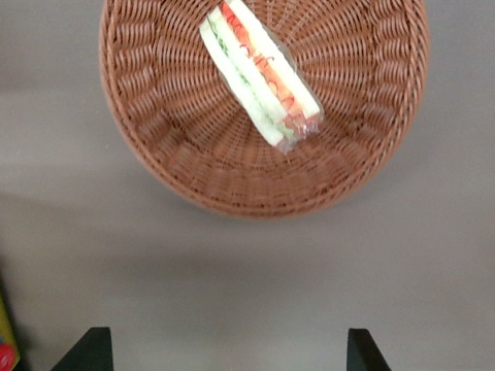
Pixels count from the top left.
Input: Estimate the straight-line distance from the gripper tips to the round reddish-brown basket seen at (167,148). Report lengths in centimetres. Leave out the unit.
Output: 28.6
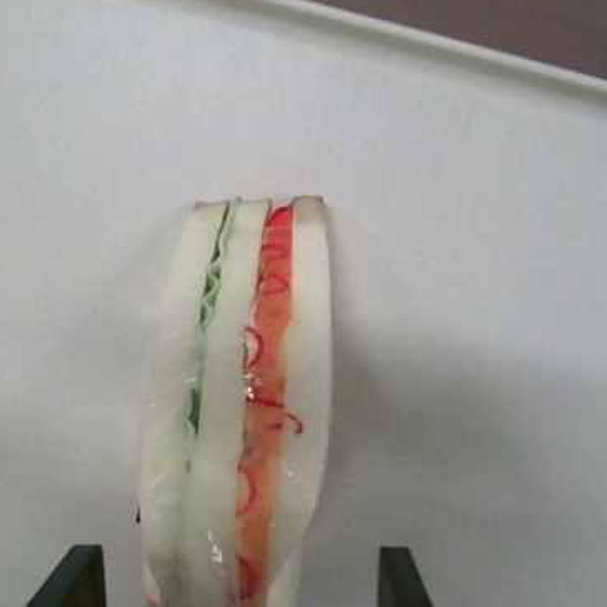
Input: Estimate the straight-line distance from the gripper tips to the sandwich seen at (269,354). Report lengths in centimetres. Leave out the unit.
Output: 5.7
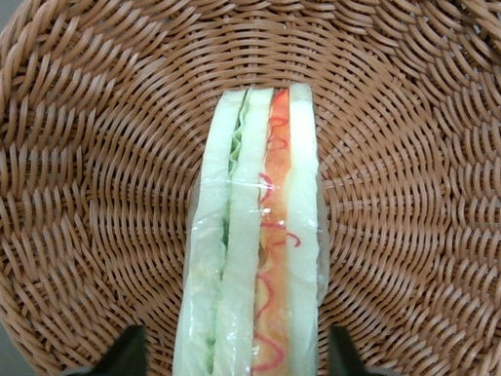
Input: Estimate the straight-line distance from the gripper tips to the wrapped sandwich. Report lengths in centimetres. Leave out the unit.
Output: 4.3
